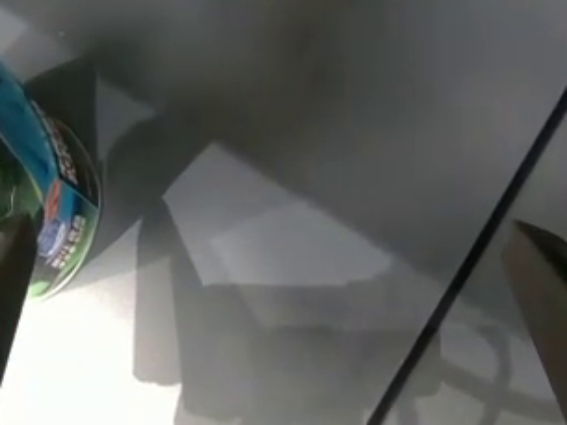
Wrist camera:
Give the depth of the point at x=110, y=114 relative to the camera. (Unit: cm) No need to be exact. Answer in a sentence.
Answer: The camera sees the point at x=110, y=114 at a depth of 20 centimetres.
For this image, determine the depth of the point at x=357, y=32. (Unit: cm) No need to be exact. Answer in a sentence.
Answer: The camera sees the point at x=357, y=32 at a depth of 22 centimetres.
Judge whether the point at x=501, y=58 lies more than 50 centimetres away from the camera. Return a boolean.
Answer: false
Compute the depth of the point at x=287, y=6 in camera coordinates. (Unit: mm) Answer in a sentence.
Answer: Along the camera's viewing axis, the point at x=287, y=6 is 217 millimetres out.
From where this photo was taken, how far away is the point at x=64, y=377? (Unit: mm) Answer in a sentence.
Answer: The z-distance from the camera to the point at x=64, y=377 is 182 millimetres.
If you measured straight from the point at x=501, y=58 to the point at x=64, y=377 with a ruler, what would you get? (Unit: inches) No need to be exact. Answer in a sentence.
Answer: The point at x=501, y=58 and the point at x=64, y=377 sit about 7 inches from each other.
